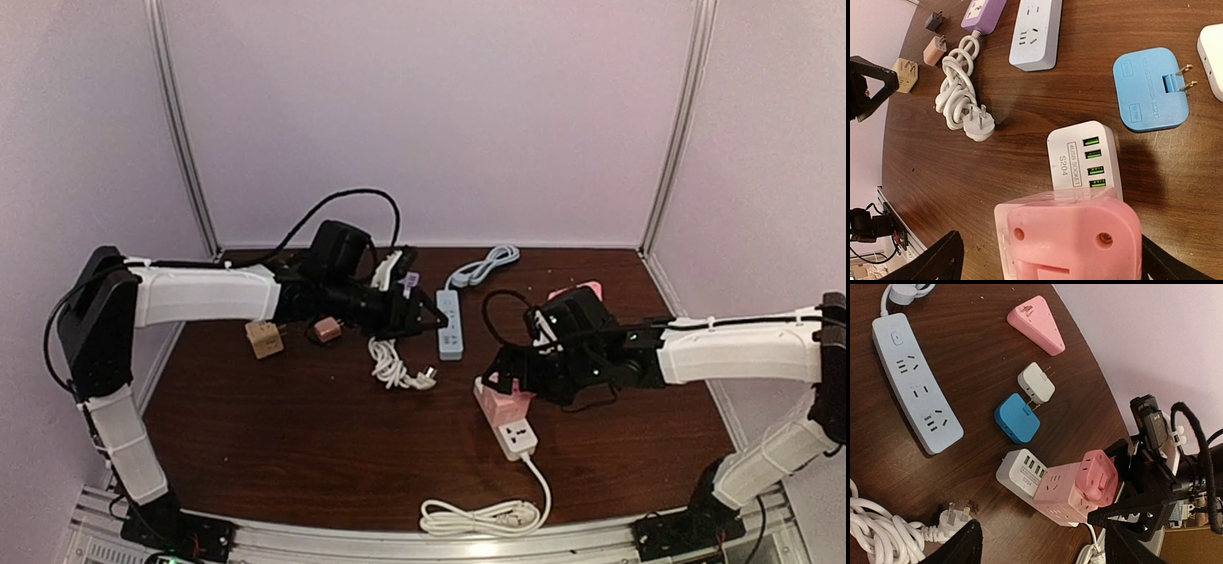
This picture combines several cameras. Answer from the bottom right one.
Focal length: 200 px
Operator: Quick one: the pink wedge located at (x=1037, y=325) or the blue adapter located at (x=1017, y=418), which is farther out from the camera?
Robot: pink wedge
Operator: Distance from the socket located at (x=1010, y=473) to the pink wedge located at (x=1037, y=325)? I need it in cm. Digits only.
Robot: 27.7
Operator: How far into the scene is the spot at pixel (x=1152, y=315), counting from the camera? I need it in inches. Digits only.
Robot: 17.7
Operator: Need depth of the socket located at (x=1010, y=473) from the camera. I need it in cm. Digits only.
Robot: 22.9
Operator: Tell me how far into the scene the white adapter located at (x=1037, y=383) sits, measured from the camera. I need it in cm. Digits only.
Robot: 32.0
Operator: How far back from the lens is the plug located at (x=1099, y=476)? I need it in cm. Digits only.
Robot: 21.8
